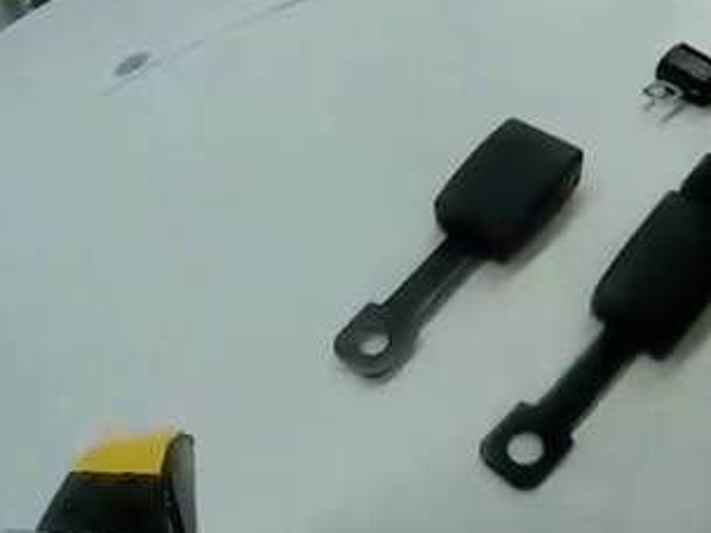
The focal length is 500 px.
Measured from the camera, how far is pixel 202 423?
0.627 ft

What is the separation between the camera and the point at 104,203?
28.1 centimetres

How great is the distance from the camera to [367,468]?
17.6 cm

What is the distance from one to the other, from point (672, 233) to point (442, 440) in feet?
0.44

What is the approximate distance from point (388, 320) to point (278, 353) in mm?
49

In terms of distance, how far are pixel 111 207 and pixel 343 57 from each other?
201mm

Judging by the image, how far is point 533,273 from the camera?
0.22m

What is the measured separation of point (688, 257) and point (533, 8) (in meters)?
0.31

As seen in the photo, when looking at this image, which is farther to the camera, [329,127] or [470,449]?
[329,127]

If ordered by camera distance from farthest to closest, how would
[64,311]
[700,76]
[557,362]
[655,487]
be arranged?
[700,76] > [64,311] > [557,362] > [655,487]

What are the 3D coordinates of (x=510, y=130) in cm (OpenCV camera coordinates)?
(7.8, -6.9, 23.7)

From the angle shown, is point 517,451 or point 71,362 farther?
point 71,362

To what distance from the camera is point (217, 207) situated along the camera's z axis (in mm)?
264

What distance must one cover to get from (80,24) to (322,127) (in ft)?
1.36

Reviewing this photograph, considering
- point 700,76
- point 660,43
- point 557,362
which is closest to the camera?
point 557,362

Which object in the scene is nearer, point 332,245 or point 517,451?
point 517,451

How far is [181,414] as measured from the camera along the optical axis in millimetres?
194

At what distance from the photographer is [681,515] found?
14.4 centimetres

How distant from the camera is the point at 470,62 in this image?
0.34 meters

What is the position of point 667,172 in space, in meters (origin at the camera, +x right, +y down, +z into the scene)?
(0.182, -0.053, 0.248)

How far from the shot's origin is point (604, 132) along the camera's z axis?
10.81 inches

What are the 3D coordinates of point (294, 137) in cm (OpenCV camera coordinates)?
(-3.9, -7.7, 29.7)

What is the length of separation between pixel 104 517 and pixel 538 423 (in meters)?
0.15
